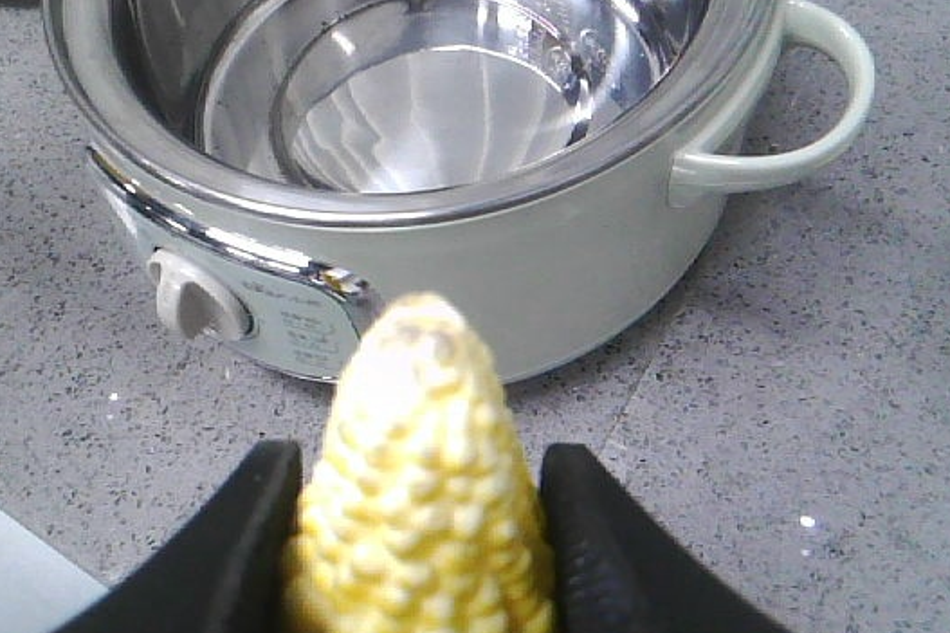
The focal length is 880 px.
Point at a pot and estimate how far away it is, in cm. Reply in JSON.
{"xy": [359, 92], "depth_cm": 39.5}
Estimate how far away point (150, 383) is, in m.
0.370
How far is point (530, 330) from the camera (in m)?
0.291
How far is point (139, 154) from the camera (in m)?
0.255
